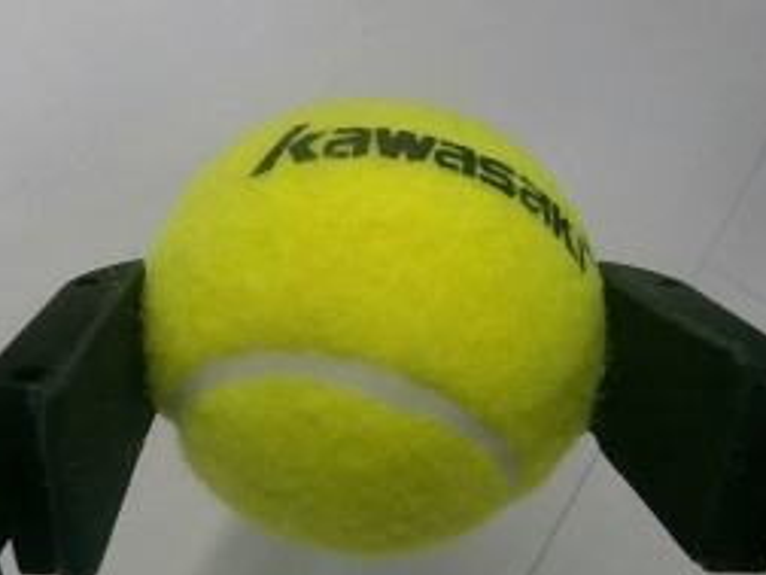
Any idea how wide the tennis ball is?
6.7 cm.
Say the depth of the tennis ball.
8.1 cm.
